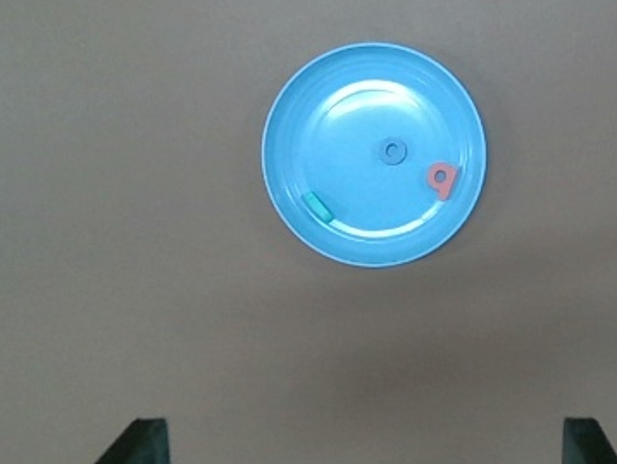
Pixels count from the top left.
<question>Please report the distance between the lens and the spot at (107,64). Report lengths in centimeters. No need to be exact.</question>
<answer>63 cm.</answer>
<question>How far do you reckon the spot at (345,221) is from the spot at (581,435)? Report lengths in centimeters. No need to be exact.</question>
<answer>48 cm.</answer>
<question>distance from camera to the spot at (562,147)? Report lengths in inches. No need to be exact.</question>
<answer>23 in.</answer>
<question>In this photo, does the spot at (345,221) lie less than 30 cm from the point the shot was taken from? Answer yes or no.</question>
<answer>No.</answer>
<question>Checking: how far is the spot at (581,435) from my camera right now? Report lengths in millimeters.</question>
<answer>135 mm.</answer>
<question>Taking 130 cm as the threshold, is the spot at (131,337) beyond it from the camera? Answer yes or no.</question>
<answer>No.</answer>
